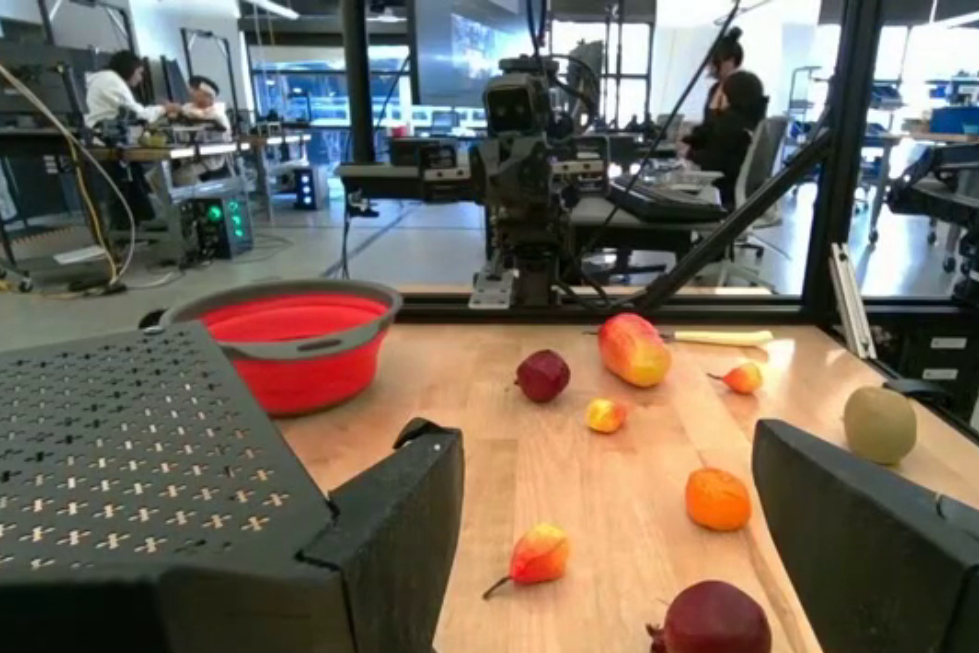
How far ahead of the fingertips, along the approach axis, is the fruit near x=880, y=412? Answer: 31.1 cm
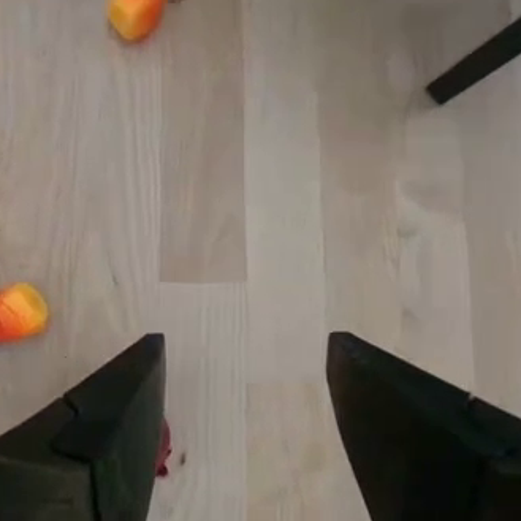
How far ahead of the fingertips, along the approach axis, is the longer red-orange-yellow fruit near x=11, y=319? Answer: 12.0 cm
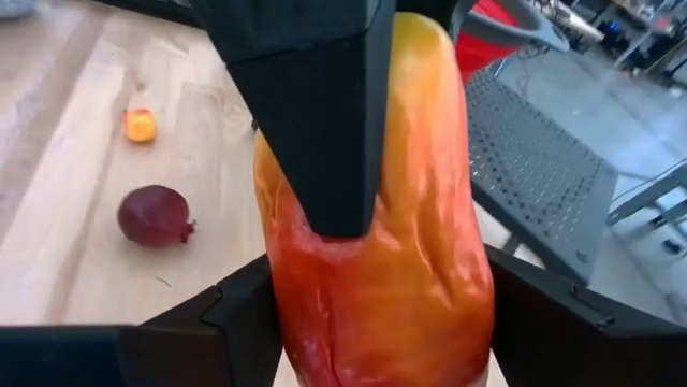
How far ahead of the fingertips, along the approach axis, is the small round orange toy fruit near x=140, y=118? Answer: 23.0 cm
